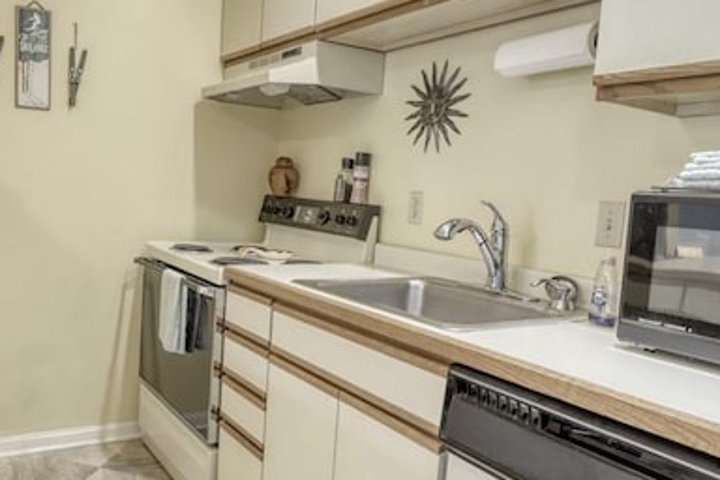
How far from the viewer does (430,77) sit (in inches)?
88.6

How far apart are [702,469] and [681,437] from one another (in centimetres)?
4

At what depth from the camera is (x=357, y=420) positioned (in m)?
1.49

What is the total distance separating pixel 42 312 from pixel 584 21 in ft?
7.62

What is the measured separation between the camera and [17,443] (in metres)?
2.55

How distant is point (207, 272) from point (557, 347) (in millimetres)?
1266

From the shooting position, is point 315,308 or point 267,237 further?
point 267,237

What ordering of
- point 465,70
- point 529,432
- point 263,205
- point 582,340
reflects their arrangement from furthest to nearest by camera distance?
point 263,205, point 465,70, point 582,340, point 529,432

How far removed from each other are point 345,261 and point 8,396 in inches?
62.6

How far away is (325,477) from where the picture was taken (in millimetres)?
1606

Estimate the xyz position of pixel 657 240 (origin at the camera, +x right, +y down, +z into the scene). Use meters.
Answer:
(0.55, 0.00, 1.26)

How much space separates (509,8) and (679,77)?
0.73 metres

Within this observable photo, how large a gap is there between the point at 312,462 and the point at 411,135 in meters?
1.23

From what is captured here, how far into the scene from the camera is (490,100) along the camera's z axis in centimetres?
204

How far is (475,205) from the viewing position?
6.82 ft

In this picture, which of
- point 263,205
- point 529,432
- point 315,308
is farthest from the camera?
point 263,205

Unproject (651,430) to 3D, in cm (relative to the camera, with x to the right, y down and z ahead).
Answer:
(40, 27, 93)

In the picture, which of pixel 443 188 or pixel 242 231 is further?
pixel 242 231

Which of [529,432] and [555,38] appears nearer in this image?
[529,432]

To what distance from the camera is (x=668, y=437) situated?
0.91m

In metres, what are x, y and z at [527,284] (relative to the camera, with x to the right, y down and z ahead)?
(0.48, 0.13, 1.89)

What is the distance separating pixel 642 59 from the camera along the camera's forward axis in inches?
52.5

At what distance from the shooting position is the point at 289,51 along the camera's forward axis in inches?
95.9
